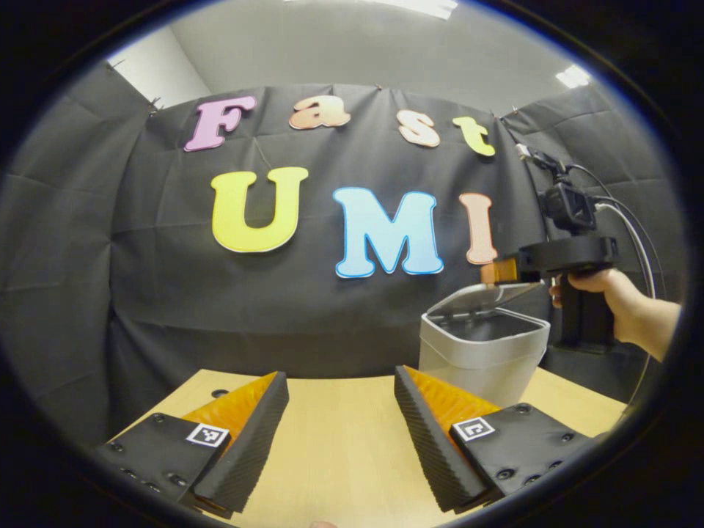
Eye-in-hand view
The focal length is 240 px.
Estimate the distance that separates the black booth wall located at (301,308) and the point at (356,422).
44.1cm

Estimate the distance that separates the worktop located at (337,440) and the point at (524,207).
132.0cm

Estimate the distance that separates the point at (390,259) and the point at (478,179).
65.1cm

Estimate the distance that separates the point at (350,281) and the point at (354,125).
75.1cm

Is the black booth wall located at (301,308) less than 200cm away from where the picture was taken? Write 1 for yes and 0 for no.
1

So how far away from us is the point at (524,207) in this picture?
93.5cm

